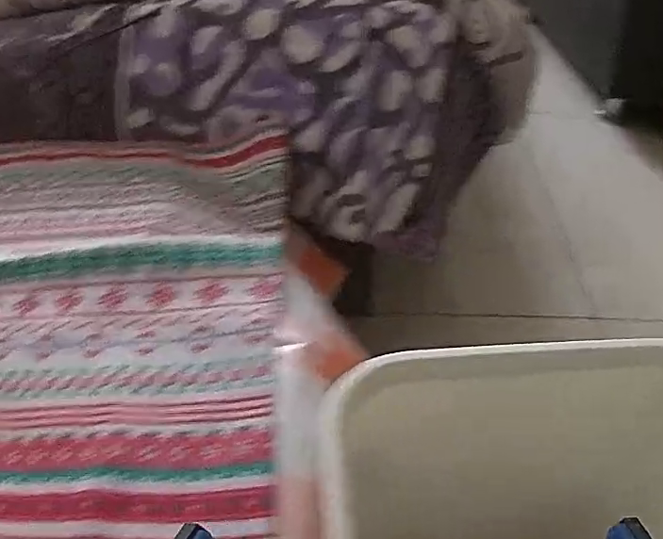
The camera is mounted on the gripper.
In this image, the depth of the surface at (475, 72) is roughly 51.6 centimetres.
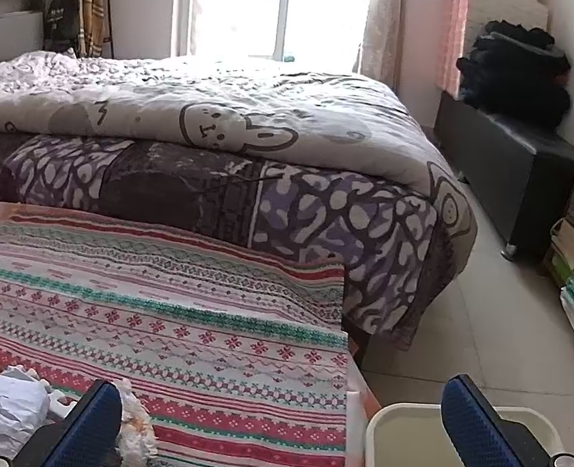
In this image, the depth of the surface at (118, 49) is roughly 253.3 centimetres.
